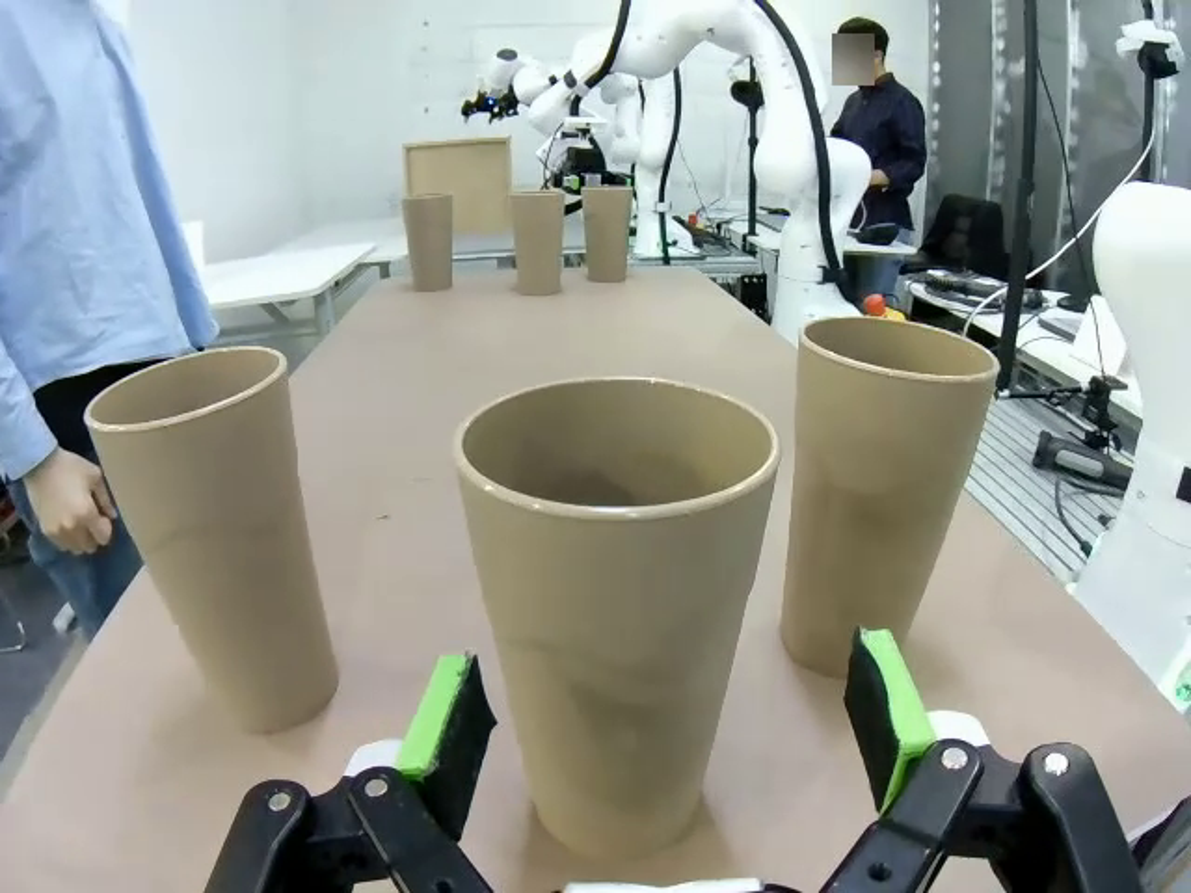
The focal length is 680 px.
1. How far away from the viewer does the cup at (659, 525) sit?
Approx. 14.4 cm.
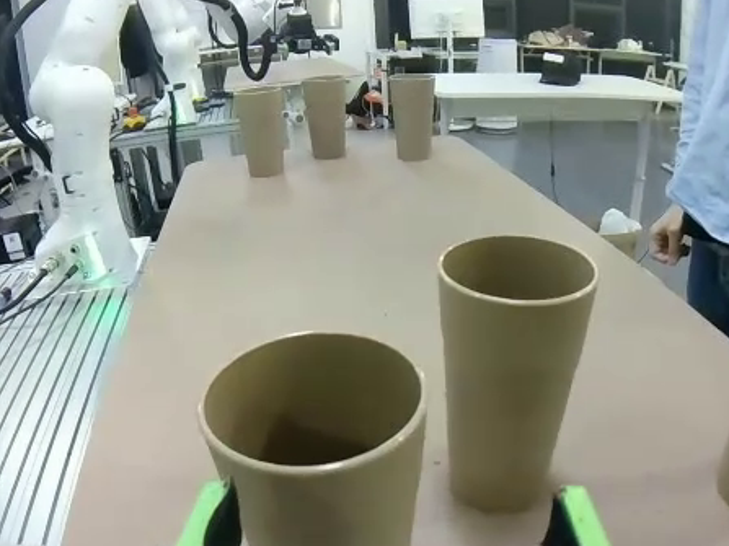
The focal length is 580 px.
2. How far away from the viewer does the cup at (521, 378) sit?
Approx. 29.3 cm.
